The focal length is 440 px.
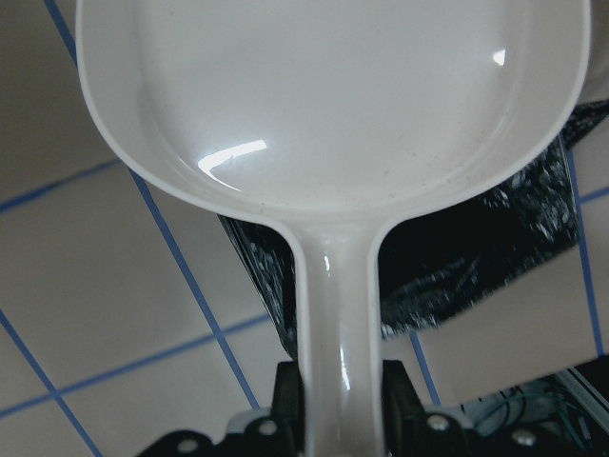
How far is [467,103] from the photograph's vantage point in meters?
0.21

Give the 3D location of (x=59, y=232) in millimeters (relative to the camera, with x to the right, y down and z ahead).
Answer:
(-269, 5, 482)

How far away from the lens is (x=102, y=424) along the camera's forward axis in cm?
53.8

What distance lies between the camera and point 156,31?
220 millimetres

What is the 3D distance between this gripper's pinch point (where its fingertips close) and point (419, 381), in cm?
40.4

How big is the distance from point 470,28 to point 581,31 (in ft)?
0.17

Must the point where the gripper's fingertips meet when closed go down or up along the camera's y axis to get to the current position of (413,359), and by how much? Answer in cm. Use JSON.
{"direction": "down", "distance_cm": 9.5}

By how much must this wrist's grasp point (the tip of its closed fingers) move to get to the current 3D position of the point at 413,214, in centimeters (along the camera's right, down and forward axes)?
(2.7, -6.3, 0.1)

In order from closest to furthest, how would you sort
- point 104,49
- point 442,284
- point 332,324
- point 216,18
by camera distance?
1. point 332,324
2. point 104,49
3. point 216,18
4. point 442,284

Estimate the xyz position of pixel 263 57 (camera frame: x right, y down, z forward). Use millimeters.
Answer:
(-22, -86, 224)

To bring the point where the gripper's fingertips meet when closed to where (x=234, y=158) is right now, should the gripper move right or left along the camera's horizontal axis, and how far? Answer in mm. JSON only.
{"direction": "left", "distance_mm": 47}

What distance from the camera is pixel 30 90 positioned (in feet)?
1.48

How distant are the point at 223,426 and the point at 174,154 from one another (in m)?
0.42

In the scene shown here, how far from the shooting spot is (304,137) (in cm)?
22.2

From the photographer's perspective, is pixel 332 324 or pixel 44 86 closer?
pixel 332 324

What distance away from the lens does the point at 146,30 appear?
0.22 meters

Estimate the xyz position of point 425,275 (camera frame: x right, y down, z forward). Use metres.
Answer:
(0.111, 0.044, 0.412)

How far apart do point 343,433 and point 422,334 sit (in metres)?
0.39

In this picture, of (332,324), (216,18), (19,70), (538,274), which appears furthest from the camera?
(538,274)

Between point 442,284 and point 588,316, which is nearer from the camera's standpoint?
point 442,284

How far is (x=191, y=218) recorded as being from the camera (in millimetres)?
477

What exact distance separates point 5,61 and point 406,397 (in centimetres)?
50.9

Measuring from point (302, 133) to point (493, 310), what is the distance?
0.38 metres

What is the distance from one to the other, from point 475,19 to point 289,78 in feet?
0.31

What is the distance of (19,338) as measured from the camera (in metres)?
0.51

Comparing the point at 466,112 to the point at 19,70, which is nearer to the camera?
the point at 466,112

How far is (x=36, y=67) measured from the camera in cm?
44.6
